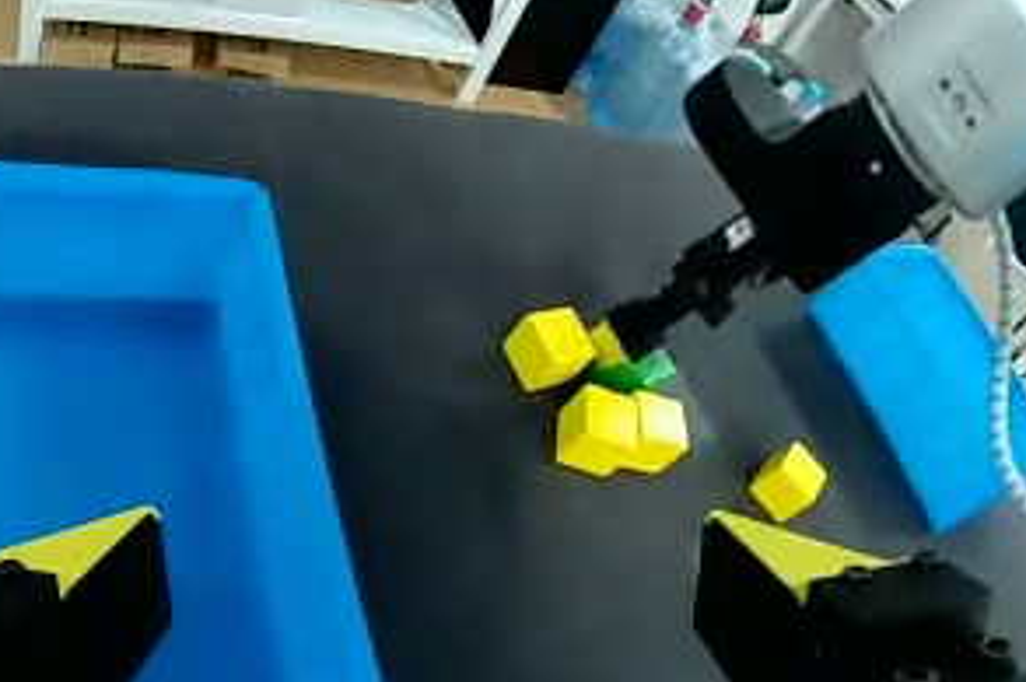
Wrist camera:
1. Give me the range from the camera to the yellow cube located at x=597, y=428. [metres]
0.338
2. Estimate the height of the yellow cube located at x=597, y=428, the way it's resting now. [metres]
0.030
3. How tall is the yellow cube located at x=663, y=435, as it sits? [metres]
0.028
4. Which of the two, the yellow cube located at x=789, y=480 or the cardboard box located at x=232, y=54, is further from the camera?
cardboard box
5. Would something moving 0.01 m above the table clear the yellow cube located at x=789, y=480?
nope
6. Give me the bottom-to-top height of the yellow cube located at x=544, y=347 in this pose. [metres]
0.029
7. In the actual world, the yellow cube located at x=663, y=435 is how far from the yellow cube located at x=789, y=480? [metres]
0.094
